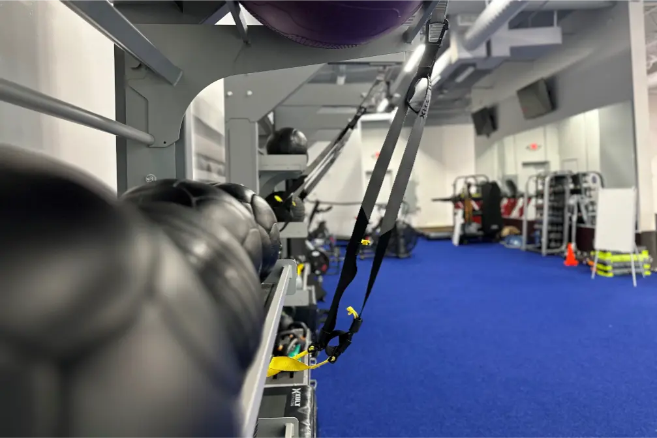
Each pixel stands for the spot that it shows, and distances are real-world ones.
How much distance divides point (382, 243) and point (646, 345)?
2617 millimetres

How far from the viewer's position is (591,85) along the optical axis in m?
6.33

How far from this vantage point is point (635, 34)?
17.8ft

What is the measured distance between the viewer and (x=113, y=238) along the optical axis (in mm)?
247

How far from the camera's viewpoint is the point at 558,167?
766 centimetres

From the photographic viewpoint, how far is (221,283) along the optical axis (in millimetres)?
355

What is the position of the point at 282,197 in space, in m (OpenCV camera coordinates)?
(-0.26, -0.12, 2.24)

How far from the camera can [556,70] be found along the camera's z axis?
23.6 feet

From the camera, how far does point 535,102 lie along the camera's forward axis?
7.64 meters

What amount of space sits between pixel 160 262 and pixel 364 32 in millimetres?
766

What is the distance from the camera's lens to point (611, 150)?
6.04m

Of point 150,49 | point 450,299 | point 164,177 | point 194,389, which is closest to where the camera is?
point 194,389

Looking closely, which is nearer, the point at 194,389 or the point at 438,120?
the point at 194,389

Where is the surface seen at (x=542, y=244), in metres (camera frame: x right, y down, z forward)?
(3.53, 0.41, 6.63)

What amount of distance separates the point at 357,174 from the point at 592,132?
193 inches

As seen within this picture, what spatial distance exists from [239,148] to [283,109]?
1883mm

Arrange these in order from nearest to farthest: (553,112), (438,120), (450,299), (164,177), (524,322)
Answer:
1. (164,177)
2. (524,322)
3. (450,299)
4. (553,112)
5. (438,120)

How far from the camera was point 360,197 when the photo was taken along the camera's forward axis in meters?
9.75

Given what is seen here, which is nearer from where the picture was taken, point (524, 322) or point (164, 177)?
point (164, 177)

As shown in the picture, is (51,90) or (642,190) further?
(642,190)

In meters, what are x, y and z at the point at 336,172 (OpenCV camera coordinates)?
(0.21, -1.15, 9.91)

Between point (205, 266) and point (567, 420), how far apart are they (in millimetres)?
1911

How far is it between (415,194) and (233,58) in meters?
11.3
